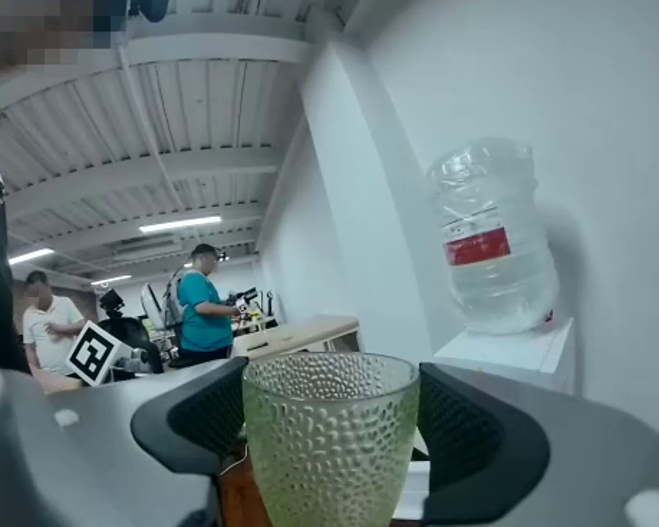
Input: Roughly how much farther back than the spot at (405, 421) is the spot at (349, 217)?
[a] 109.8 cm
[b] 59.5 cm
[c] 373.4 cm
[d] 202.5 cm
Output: a
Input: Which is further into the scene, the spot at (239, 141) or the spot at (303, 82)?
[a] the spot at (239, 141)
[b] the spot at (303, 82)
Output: a
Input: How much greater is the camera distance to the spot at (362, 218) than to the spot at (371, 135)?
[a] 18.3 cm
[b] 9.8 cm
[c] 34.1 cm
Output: a
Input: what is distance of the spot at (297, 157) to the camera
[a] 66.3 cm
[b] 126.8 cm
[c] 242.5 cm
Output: c
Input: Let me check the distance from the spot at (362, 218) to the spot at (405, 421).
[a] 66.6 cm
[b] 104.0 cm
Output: b
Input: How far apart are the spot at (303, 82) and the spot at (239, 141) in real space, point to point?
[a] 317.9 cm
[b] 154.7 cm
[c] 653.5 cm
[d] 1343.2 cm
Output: b
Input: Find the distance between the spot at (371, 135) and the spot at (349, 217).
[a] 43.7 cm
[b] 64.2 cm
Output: a
